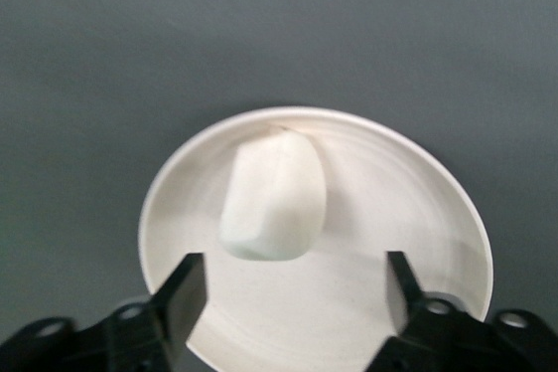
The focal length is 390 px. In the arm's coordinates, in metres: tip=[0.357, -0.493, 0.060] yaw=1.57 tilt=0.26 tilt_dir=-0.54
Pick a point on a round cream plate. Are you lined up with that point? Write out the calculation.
Round cream plate: at (396, 193)
Spot straight below the gripper: (306, 249)
Gap right in the image ≈ 0.045 m
Gap up in the image ≈ 0.013 m
Image right, in the arm's axes = (cos(yaw), sin(yaw)) = (cos(1.57), sin(1.57)) = (0.001, 1.000)
Image up, in the arm's axes = (-sin(yaw), cos(yaw)) = (-1.000, 0.001)
Move = gap right × image right + gap up × image up = 0.045 × (0.001, 1.000) + 0.013 × (-1.000, 0.001) = (-0.013, 0.045) m
New position = tip + move = (0.357, -0.493) + (-0.013, 0.045) = (0.344, -0.448) m
Distance to move = √((-0.013)² + 0.045²) = 0.047 m
Lined up (within 0.02 m)? 0.047 ≥ 0.02, so no
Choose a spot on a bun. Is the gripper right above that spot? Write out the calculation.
Bun: at (275, 200)
Spot straight below the gripper: (306, 249)
Gap right in the image ≈ -0.014 m
Gap up in the image ≈ 0.025 m
Image right, in the arm's axes = (cos(yaw), sin(yaw)) = (cos(1.57), sin(1.57)) = (0.001, 1.000)
Image up, in the arm's axes = (-sin(yaw), cos(yaw)) = (-1.000, 0.001)
Move = gap right × image right + gap up × image up = -0.014 × (0.001, 1.000) + 0.025 × (-1.000, 0.001) = (-0.025, -0.014) m
New position = tip + move = (0.357, -0.493) + (-0.025, -0.014) = (0.332, -0.507) m
Distance to move = √((-0.025)² + (-0.014)²) = 0.029 m
Lined up (within 0.02 m)? 0.029 ≥ 0.02, so no
